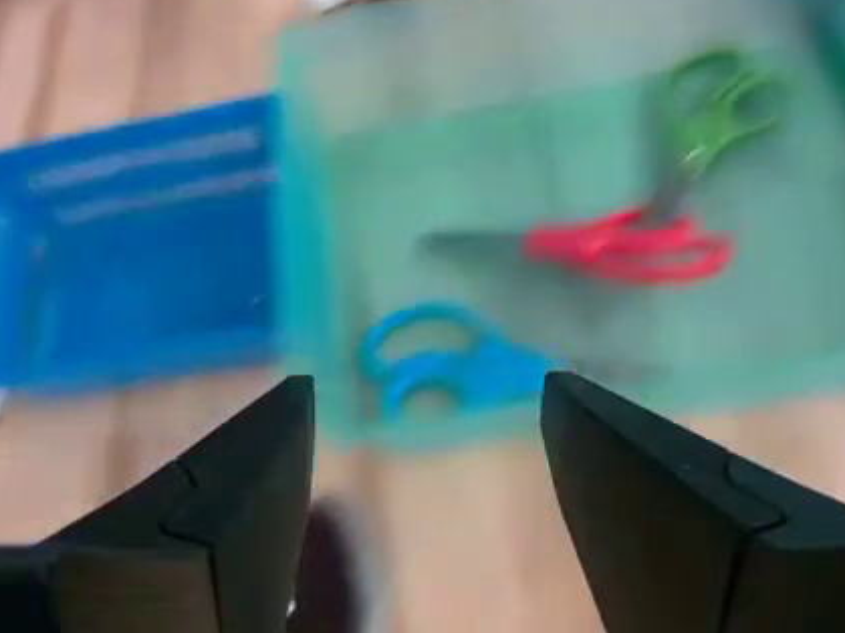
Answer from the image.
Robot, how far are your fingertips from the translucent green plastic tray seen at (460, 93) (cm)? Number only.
25.8
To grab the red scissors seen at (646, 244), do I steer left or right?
right
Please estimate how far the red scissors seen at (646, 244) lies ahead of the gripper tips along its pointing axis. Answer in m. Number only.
0.153
